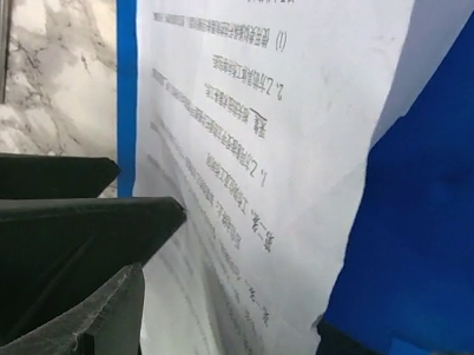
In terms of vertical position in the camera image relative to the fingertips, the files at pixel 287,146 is further up.
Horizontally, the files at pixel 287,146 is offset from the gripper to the right.
